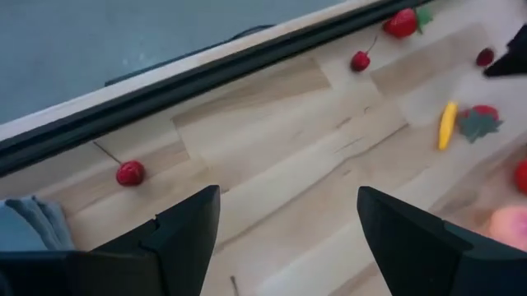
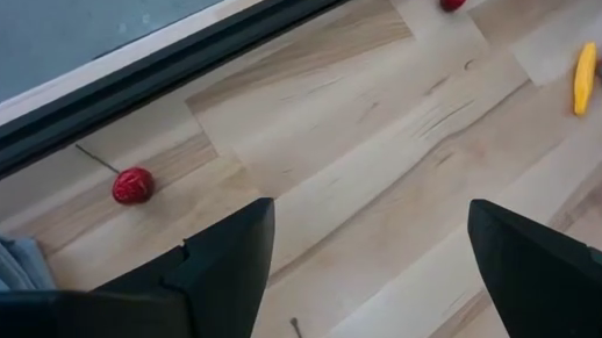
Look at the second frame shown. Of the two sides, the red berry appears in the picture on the left.
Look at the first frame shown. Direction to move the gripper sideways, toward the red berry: right.
